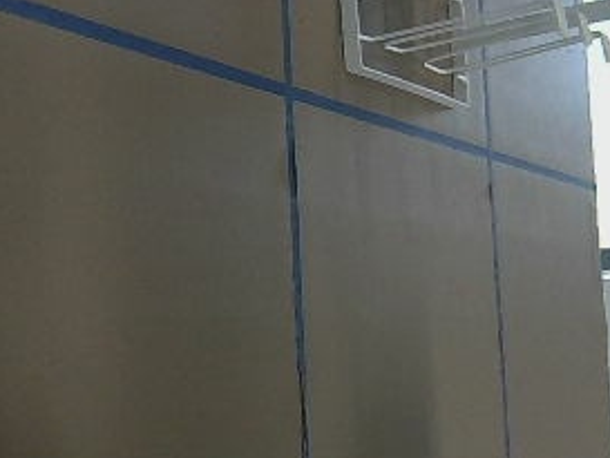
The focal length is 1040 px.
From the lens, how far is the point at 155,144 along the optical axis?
23.77 inches

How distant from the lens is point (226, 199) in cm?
66.4

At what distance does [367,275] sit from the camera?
828 mm

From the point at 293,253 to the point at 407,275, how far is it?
0.616ft

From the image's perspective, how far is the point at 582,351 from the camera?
4.323 feet

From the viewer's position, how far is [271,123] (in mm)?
722

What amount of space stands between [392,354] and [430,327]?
83 mm

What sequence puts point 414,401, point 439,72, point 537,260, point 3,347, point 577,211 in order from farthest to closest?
point 577,211 → point 537,260 → point 439,72 → point 414,401 → point 3,347

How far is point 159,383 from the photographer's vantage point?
1.930 ft

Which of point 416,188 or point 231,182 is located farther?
point 416,188

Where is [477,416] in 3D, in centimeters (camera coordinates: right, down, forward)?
(16.2, 17.8, 100.3)

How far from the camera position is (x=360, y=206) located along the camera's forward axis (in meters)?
0.830

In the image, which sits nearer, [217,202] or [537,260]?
[217,202]

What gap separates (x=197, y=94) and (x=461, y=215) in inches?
16.96

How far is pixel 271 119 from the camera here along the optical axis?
0.722m

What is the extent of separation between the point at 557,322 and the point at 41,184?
0.846m

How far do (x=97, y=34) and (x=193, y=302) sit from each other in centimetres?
16.8

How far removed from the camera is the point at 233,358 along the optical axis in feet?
2.151

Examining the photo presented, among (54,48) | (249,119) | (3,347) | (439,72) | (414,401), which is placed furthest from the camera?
(439,72)

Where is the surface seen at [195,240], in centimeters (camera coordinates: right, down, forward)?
(-6.7, 0.7, 63.1)

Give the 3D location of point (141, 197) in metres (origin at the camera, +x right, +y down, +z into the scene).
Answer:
(-0.093, -0.018, 0.589)

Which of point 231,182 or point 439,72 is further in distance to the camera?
point 439,72

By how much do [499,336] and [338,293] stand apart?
0.343 m
